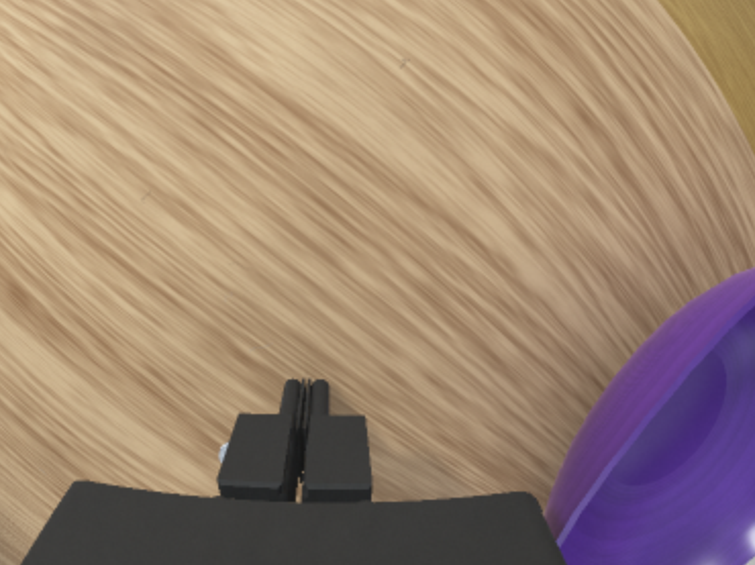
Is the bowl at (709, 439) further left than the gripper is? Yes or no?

No

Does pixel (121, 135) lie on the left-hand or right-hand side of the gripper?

left

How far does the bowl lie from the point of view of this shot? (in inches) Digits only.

6.0

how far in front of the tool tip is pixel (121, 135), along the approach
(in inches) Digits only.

0.2

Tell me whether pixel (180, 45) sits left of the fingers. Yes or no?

Yes

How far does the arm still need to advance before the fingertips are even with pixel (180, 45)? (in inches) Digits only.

0.2

